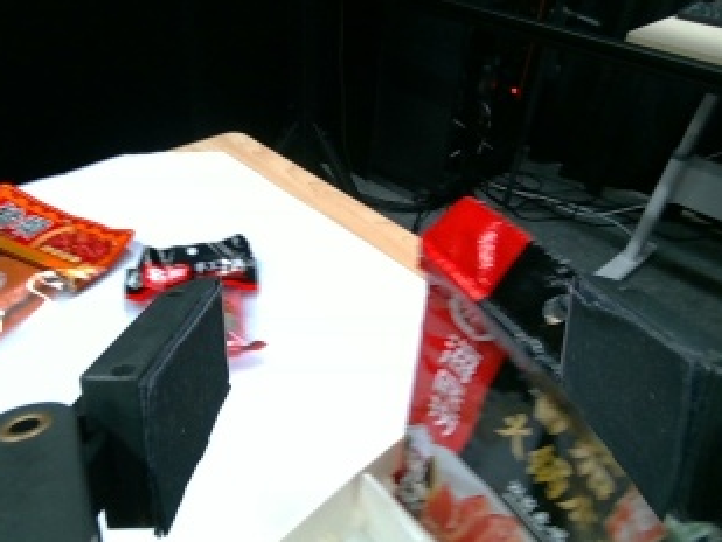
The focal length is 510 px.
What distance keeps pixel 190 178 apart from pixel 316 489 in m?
0.430

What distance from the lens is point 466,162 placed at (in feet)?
6.362

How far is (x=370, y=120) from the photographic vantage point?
1.736 metres

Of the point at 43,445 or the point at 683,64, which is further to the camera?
the point at 683,64

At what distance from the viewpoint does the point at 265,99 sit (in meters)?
1.620

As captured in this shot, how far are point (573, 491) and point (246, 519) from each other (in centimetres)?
20.6

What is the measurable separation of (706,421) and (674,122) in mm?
2074

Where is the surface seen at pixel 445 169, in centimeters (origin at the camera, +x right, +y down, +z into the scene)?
(29.5, -35.8, 179.1)

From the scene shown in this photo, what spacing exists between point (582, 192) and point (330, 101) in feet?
3.579

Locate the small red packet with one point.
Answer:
(195, 269)

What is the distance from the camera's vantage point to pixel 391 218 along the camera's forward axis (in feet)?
5.758

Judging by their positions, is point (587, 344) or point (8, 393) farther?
point (8, 393)

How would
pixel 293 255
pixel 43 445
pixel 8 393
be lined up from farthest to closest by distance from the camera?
pixel 293 255 > pixel 8 393 > pixel 43 445

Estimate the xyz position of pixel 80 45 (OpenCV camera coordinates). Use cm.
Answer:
(-66.1, -53.2, 117.8)

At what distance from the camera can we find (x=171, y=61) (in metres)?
1.360

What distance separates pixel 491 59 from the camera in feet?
6.029

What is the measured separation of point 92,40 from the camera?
1.190 metres

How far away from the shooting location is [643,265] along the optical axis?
168.8 centimetres
